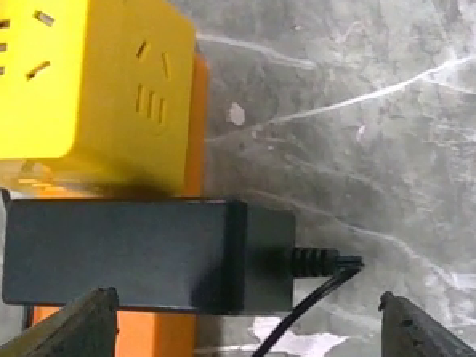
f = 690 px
Query: Discarding the one that sits higher in the picture, which of the yellow cube @ column 48, row 48 or the black adapter brick @ column 189, row 253 is kept?
A: the yellow cube
B: the black adapter brick
Result: B: the black adapter brick
Query: Measuring horizontal pixel position from the image's left edge, is the black adapter brick @ column 189, row 253 nearer to that edge than the yellow cube @ column 48, row 48?
A: no
B: yes
Result: A: no
Query: After rotating this photo by 360 degrees, is the black adapter brick @ column 189, row 253 to the right or left of the yellow cube @ column 48, row 48?
A: left
B: right
Result: B: right
Query: Working up from the photo's lower edge, would the black adapter brick @ column 189, row 253 be met later than the yellow cube @ column 48, row 48?
A: yes
B: no
Result: B: no
